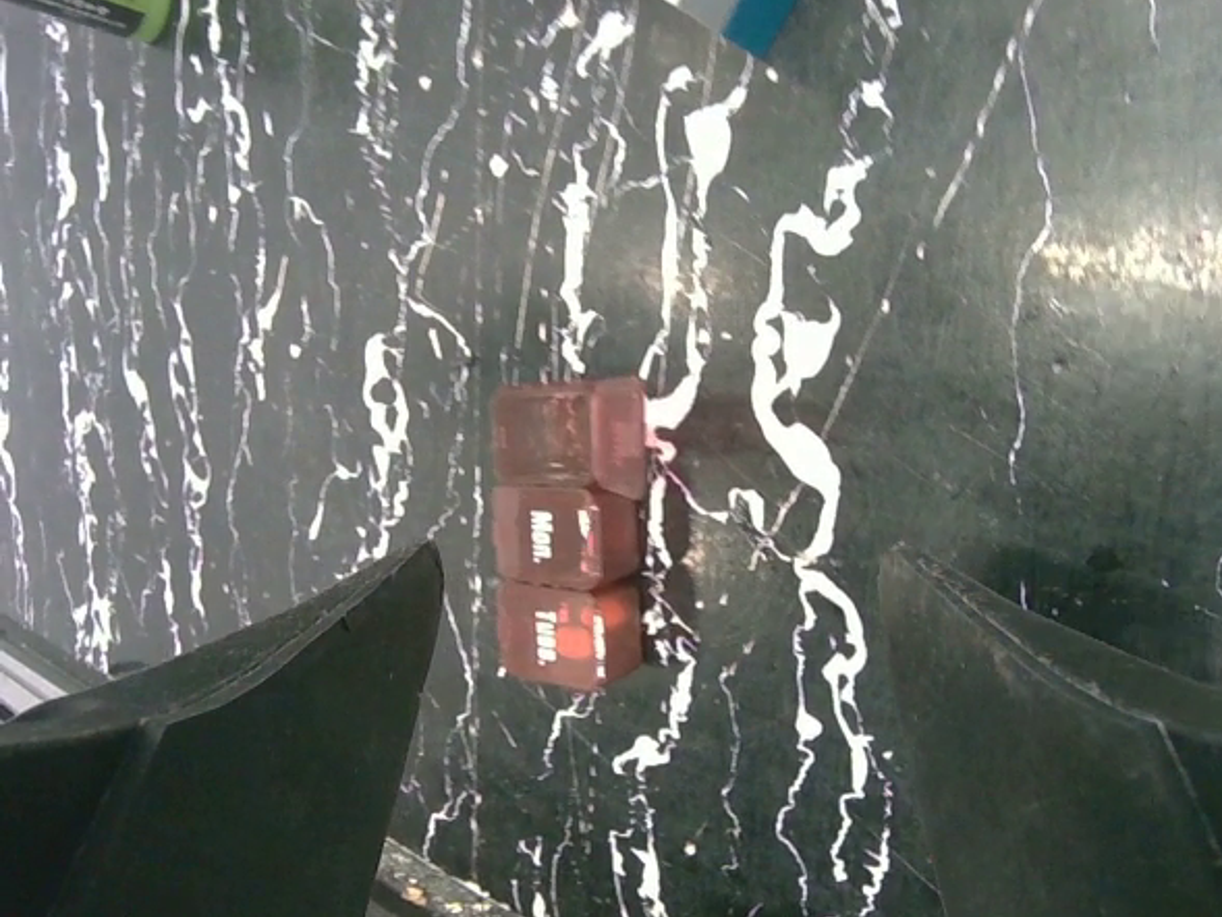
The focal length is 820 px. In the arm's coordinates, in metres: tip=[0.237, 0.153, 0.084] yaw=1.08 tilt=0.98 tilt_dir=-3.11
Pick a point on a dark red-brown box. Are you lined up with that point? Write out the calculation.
Dark red-brown box: pixel (565, 532)
Where the gripper would land if lowered vertically: (821, 523)
Gap right in the picture ~ -0.066 m
Gap up in the picture ~ -0.006 m
Picture right, in the arm's axes = (cos(yaw), sin(yaw)) = (cos(1.08), sin(1.08)) = (0.471, 0.882)
Picture up, in the arm's axes = (-sin(yaw), cos(yaw)) = (-0.882, 0.471)
Move = gap right * picture right + gap up * picture up = -0.066 * (0.471, 0.882) + (-0.006) * (-0.882, 0.471) = (-0.026, -0.061) m
Target = tip + move = (0.237, 0.153) + (-0.026, -0.061) = (0.211, 0.092) m
Length of the move = sqrt((-0.026)**2 + (-0.061)**2) = 0.066 m
Lined up (within 0.02 m)? 0.066 >= 0.02, so no
